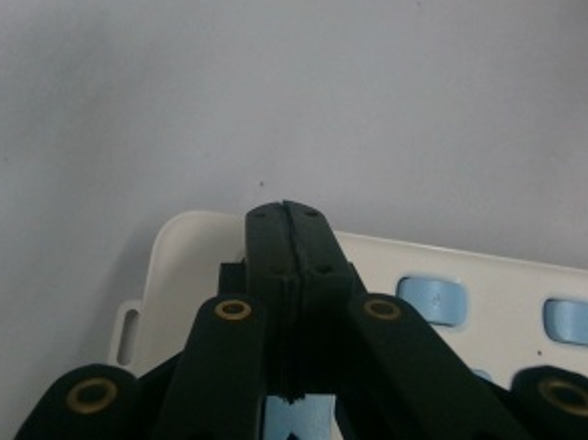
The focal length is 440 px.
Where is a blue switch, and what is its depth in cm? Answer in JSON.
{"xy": [578, 320], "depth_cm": 11.8}
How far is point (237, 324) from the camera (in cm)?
6.7
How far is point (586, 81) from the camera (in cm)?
17.9
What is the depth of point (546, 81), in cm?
17.7
